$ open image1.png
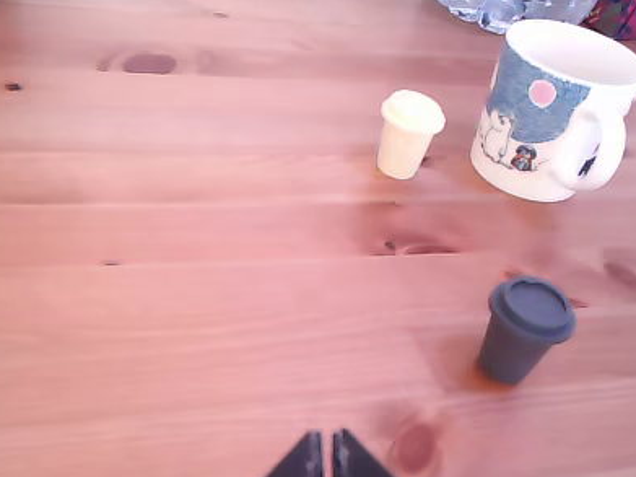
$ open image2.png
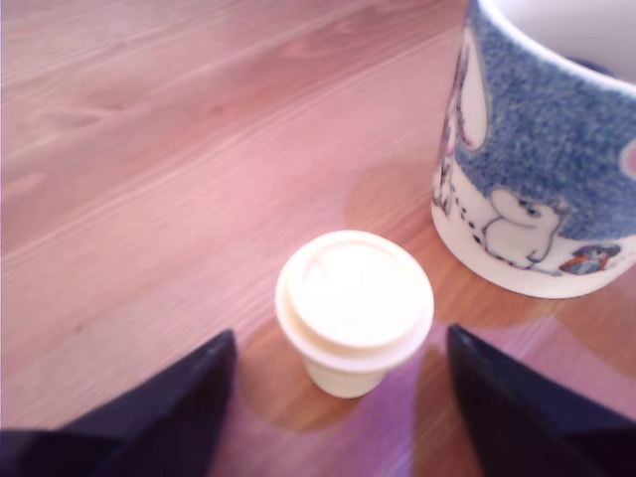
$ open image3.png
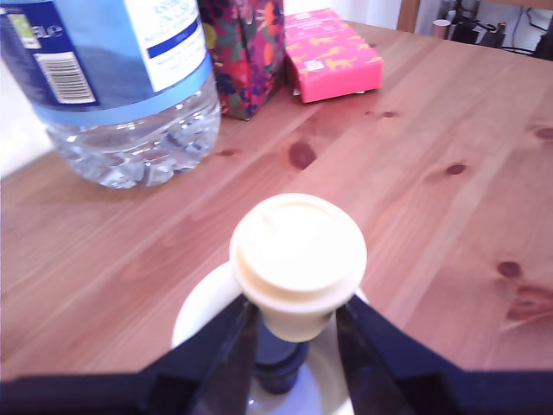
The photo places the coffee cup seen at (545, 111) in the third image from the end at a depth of forty-two centimetres.
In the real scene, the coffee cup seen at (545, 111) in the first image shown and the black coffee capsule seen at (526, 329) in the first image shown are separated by seventeen centimetres, point to point.
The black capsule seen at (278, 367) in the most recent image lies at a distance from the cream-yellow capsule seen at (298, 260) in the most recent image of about ten centimetres.
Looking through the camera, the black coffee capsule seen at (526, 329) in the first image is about twenty-nine centimetres away.
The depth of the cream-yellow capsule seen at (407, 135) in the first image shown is forty-two centimetres.
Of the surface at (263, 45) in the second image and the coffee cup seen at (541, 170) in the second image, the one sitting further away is the surface at (263, 45) in the second image.
